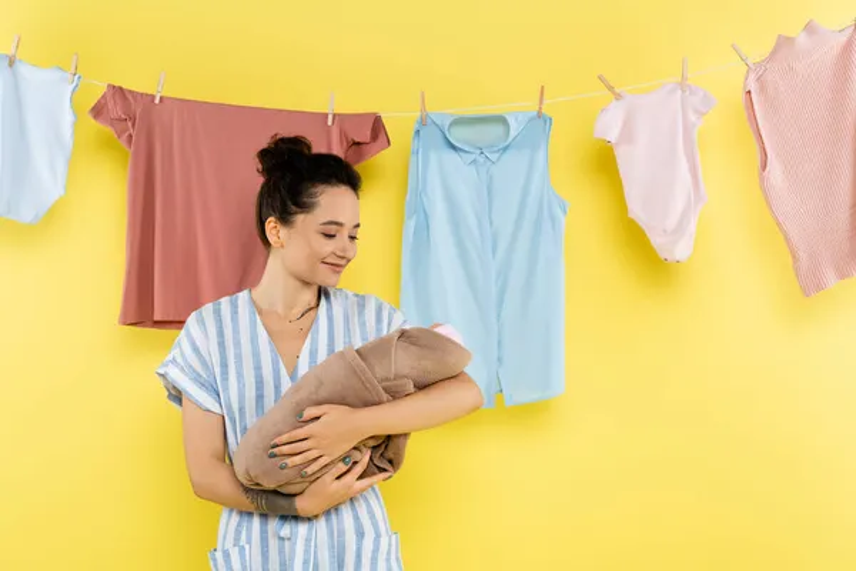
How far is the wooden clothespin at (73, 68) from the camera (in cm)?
208.5
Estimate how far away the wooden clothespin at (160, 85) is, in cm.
211.5
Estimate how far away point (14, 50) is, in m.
2.01
